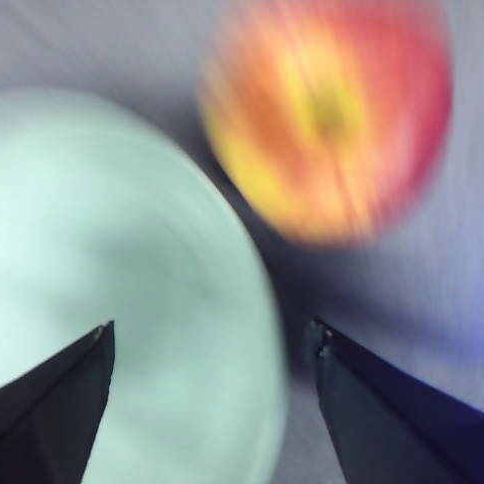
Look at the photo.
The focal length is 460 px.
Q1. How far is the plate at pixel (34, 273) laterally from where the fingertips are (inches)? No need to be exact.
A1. Left by 3 inches.

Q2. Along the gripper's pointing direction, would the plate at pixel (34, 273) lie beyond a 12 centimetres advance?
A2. No.

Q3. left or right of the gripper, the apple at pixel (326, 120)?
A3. Right.

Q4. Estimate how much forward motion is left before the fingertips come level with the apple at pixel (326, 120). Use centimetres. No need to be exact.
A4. 1 centimetre.

